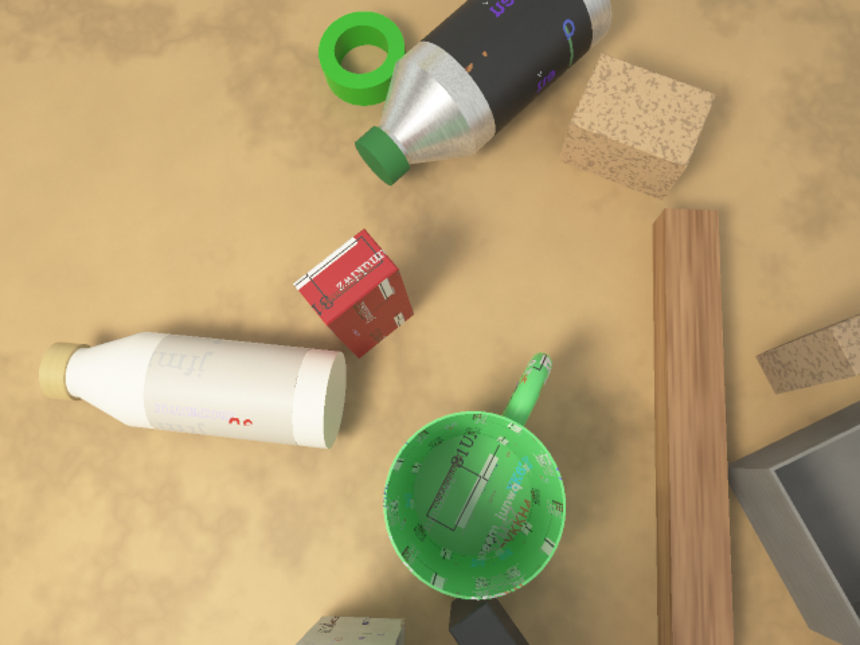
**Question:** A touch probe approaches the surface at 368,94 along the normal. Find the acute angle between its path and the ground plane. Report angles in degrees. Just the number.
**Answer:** 1

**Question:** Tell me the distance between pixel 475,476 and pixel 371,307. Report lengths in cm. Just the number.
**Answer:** 11.1

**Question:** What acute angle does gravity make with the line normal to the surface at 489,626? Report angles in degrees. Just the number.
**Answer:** 0

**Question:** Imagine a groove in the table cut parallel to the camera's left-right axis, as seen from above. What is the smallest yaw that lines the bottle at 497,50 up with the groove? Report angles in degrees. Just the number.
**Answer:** 43

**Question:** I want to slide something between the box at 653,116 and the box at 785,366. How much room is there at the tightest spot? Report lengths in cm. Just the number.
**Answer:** 9.9

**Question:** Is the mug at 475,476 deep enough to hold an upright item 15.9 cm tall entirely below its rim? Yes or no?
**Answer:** no

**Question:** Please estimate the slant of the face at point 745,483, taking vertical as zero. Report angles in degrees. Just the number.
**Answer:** 0

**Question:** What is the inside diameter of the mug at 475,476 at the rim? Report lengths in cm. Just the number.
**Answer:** 7.0

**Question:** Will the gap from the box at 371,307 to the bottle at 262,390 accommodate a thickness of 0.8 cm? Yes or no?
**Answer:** no

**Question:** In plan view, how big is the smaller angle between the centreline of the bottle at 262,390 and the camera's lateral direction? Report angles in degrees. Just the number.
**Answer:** 6

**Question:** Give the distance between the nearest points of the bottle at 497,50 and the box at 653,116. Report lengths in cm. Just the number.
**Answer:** 1.2

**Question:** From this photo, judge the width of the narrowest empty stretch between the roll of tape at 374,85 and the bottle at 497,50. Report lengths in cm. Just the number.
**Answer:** 0.9

